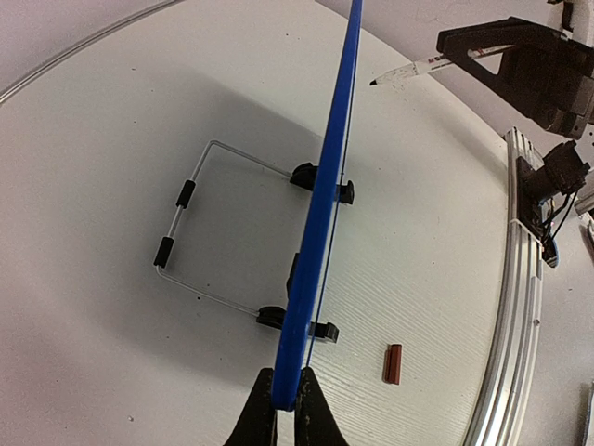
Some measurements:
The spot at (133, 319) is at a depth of 237 mm.
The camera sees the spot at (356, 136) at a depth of 423 mm.
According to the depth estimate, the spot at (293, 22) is 529 mm from the camera.
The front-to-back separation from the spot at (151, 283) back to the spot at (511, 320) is 104 mm.
